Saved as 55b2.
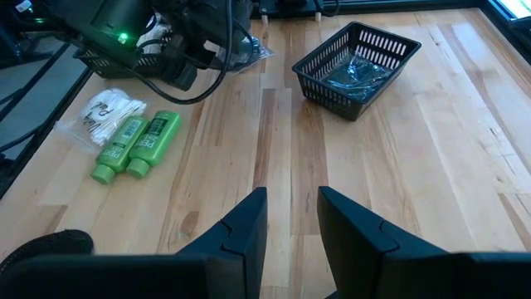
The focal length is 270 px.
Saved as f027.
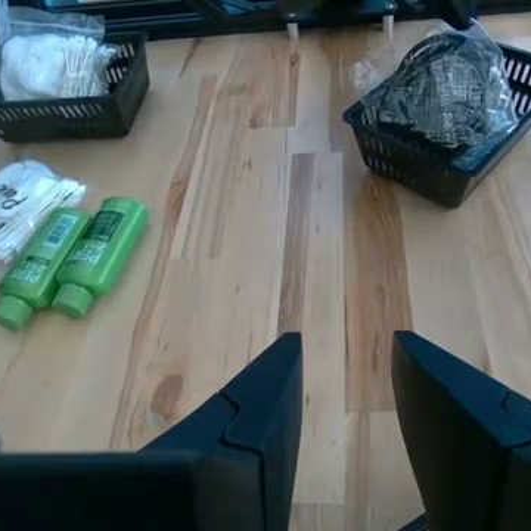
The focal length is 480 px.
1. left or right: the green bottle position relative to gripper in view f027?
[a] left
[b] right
[a] left
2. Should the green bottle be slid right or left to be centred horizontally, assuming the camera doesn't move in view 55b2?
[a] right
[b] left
[a] right
